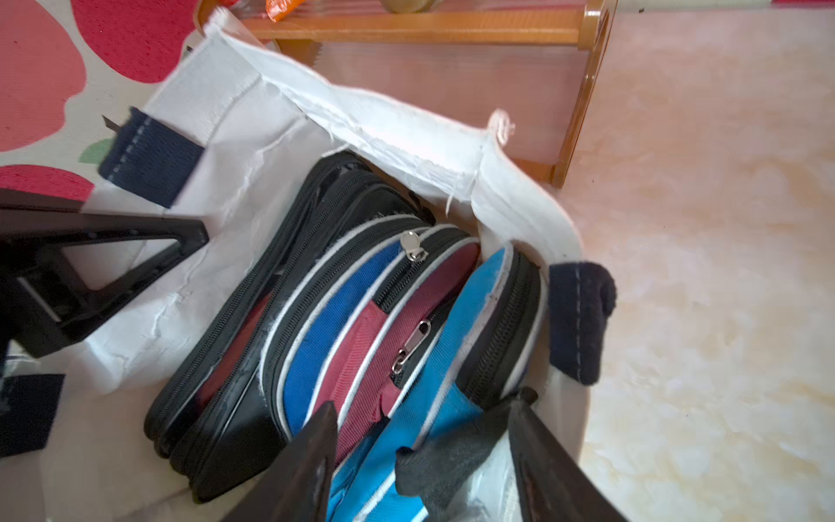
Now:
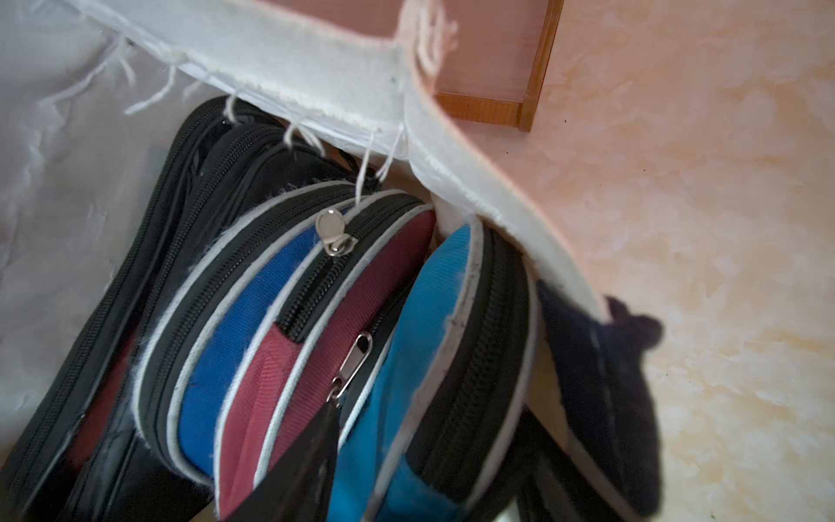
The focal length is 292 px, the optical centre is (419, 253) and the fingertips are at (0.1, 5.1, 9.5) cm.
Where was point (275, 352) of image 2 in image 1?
[370, 318]
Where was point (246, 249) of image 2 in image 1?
[352, 252]
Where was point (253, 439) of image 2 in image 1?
[345, 380]
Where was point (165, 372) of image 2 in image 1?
[292, 327]
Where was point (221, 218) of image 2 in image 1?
[332, 231]
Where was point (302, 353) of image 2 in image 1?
[387, 321]
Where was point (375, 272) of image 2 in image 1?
[437, 277]
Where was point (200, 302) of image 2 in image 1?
[320, 283]
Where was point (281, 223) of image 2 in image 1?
[374, 238]
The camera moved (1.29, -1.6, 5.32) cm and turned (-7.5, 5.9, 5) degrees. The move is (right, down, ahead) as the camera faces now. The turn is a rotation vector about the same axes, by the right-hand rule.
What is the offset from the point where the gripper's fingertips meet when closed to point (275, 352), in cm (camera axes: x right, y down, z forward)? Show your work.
Match in image 1: (370, 318)
Lens distortion: small
Corrected for the turn = (370, 318) rotated by (7.5, -5.9, -5) degrees = (344, 285)
Shift in x = 344 - 275 = 69 px
Pixels from centre = 344 - 419 = -75 px
Depth = (focal length * move right - pixels from centre * move ahead) / shift = (292 * 1.29 - (-75) * 5.32) / 69 = (376.68 - (-399)) / 69 = 775.68 / 69 = 11.2 cm
Right of the camera ≈ -5.5 cm
Down from the camera ≈ 3.6 cm
From the fingertips = (right, down, depth) - fingertips = (-5.5, 3.6, 11.2) - (0.1, 5.1, 9.5) = (-5.6, -1.5, 1.7) cm
Between the fingers? no
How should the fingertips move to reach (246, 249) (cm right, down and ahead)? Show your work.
Match in image 1: (352, 252)
Lens distortion: small
Corrected for the turn = (352, 252) rotated by (7.5, -5.9, -5) degrees = (317, 220)
Shift in x = 317 - 246 = 71 px
Pixels from centre = 317 - 419 = -102 px
Depth = (focal length * move right - pixels from centre * move ahead) / shift = (292 * 1.29 - (-102) * 5.32) / 71 = (376.68 - (-542.64)) / 71 = 919.32 / 71 = 12.9 cm
Right of the camera = (x - centre x) * depth / focal length = (246 - 419) * 12.9 / 292 = -7.6 cm
Down from the camera = (y - centre y) * depth / focal length = (249 - 253) * 12.9 / 292 = -0.2 cm
From the fingertips = (right, down, depth) - fingertips = (-7.6, -0.2, 12.9) - (0.1, 5.1, 9.5) = (-7.7, -5.3, 3.4) cm
Between the fingers? no
